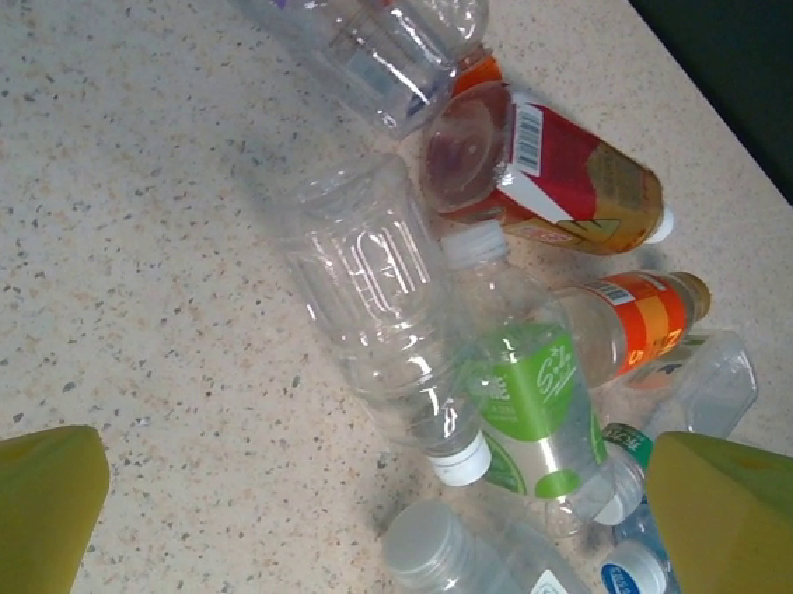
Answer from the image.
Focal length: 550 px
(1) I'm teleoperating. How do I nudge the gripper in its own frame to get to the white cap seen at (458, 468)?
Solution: right: 0.040 metres, down: 0.135 metres and forward: 0.118 metres
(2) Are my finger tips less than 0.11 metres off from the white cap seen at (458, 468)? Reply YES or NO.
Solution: NO
